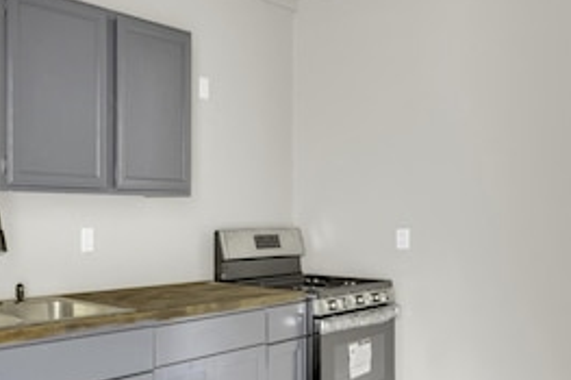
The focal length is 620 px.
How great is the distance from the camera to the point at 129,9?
10.4ft

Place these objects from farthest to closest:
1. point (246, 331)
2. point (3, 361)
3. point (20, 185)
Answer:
point (246, 331)
point (20, 185)
point (3, 361)

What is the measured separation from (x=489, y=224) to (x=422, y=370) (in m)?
0.92

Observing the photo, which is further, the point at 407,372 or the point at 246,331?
the point at 407,372

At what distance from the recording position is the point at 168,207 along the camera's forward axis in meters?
3.37

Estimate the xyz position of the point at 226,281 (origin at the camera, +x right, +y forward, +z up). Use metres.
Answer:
(-0.37, 3.64, -0.54)

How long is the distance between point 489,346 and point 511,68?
4.91 ft

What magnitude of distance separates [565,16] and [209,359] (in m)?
2.49

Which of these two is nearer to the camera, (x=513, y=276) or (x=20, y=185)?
(x=20, y=185)

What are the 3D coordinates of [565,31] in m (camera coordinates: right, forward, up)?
(1.33, 3.57, 0.78)

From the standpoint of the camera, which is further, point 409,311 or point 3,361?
point 409,311

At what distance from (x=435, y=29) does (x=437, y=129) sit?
0.58 meters

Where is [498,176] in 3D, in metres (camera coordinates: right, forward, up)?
(1.08, 3.72, 0.06)

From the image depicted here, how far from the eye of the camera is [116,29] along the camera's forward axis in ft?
8.88

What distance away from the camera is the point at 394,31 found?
13.4 ft

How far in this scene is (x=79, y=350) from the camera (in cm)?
205

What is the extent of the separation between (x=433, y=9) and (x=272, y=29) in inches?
38.0

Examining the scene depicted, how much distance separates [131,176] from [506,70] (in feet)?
7.01

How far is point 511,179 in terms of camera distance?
3681 millimetres

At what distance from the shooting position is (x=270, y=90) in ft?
13.8

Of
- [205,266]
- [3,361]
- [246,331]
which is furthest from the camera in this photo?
[205,266]

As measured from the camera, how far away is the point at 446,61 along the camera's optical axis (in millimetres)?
3897

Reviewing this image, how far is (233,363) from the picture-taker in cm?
277
